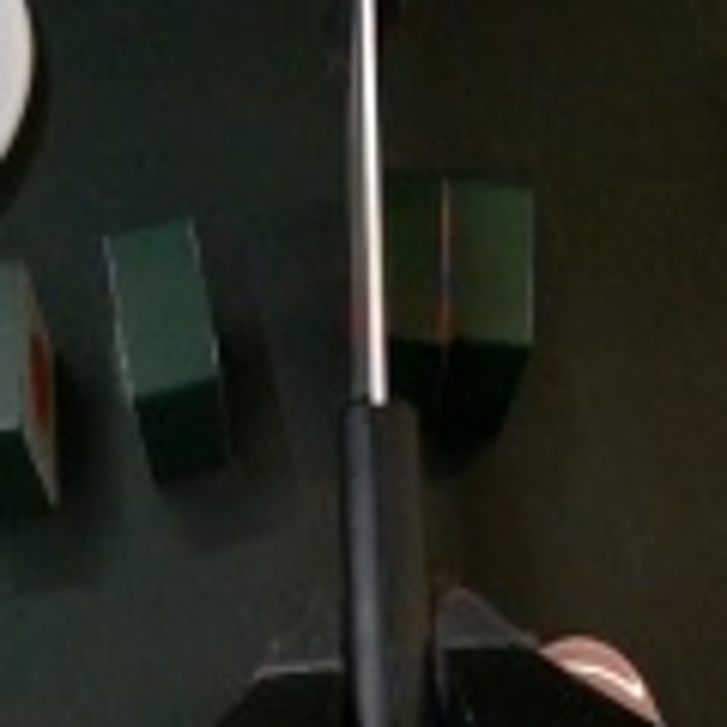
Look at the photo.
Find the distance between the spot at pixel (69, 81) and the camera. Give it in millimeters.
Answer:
329
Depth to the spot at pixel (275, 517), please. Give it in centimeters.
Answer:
27.8
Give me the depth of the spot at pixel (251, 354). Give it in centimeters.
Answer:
29.6
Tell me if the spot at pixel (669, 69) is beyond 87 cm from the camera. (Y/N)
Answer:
N.
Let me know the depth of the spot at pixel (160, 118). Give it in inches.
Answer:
12.8
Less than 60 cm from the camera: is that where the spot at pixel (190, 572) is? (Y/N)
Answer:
Y.
